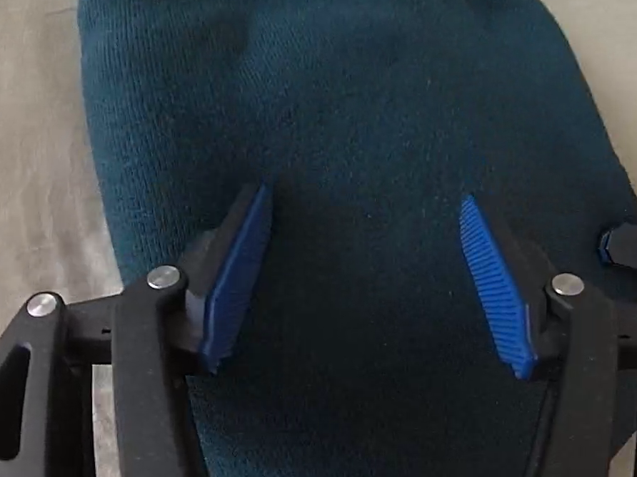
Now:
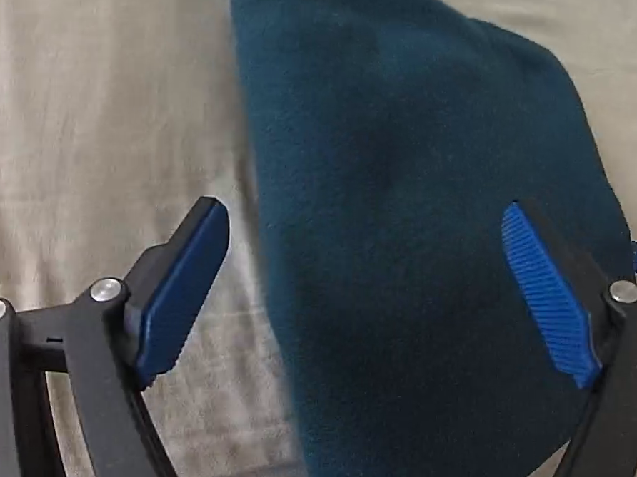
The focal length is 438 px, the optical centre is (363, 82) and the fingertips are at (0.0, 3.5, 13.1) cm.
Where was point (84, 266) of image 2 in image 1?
out of view
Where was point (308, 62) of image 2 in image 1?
[141, 86]
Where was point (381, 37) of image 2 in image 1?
[258, 23]
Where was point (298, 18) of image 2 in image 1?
[131, 32]
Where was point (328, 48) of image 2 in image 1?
[170, 62]
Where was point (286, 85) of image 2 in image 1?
[116, 121]
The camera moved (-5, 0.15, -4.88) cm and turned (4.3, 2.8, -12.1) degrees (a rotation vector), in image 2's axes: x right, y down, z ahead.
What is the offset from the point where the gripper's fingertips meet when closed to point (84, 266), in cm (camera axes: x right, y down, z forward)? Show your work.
Match in image 1: out of view, so can't triangulate
Depth ≈ 11.3 cm
Right of the camera ≈ -9.1 cm
Down from the camera ≈ 6.0 cm
From the fingertips = (right, down, depth) - fingertips = (-9.1, 6.0, 11.3) - (0.0, 3.5, 13.1) = (-9.1, 2.5, -1.8) cm
Is that point where the fingertips would close? no
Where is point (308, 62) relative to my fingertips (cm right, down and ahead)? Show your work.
Match in image 1: (141, 86)
Lens distortion: significant, but it mostly cancels in the depth
Without the rotation = (141, 86) rotated by (-4.3, -2.8, 12.1) degrees = (114, 69)
Shift in x = 114 - 308 = -194 px
Pixels from centre = 114 - 363 = -249 px
Depth = (focal length × move right - pixels from centre × move ahead) / shift = (438 × (-5) - (-249) × (-4.88)) / (-194) = (-2190 - 1215.12) / (-194) = -3405.12 / (-194) = 17.6 cm
Right of the camera = (x - centre x) × depth / focal length = (308 - 363) × 17.6 / 438 = -2.2 cm
Down from the camera = (y - centre y) × depth / focal length = (62 - 82) × 17.6 / 438 = -0.8 cm
From the fingertips = (right, down, depth) - fingertips = (-2.2, -0.8, 17.6) - (0.0, 3.5, 13.1) = (-2.2, -4.3, 4.5) cm
Is that point where the fingertips would close? no
